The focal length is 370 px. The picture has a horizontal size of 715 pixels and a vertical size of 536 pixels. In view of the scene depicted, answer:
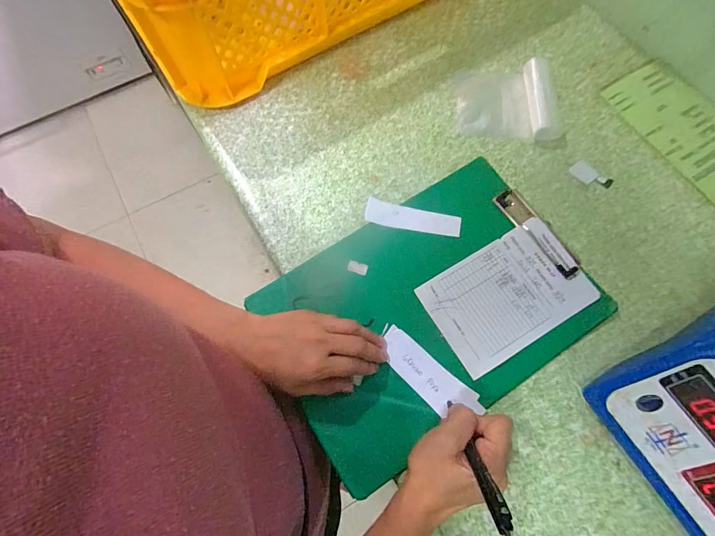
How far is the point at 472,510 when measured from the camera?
0.334 m

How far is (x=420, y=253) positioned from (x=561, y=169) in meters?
0.207

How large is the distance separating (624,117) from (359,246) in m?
0.385

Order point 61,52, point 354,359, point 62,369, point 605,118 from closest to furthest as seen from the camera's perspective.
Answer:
point 62,369, point 354,359, point 605,118, point 61,52

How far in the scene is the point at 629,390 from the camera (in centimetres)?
32.0

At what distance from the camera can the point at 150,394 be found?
0.177m

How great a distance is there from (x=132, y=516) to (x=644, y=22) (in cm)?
74.3

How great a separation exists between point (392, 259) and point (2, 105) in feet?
5.618

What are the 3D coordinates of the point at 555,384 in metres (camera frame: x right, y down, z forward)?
(0.198, 0.117, 0.367)

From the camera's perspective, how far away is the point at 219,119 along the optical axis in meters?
0.467

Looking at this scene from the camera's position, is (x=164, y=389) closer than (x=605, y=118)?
Yes

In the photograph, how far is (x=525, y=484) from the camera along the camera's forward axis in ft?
1.115

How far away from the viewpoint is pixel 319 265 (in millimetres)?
403

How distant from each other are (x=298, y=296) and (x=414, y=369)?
0.141 meters

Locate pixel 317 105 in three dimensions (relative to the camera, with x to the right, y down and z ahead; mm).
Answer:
(-52, -211, 476)

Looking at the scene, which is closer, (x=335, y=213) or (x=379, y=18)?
(x=335, y=213)

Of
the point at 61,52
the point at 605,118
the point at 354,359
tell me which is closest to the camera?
the point at 354,359

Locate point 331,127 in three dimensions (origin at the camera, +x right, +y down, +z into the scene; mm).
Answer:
(-33, -178, 466)

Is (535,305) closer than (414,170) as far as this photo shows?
Yes

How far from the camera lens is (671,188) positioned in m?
0.437

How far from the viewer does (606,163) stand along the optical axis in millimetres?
448

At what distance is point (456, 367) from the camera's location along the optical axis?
37.1 cm

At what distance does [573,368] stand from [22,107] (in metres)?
1.896
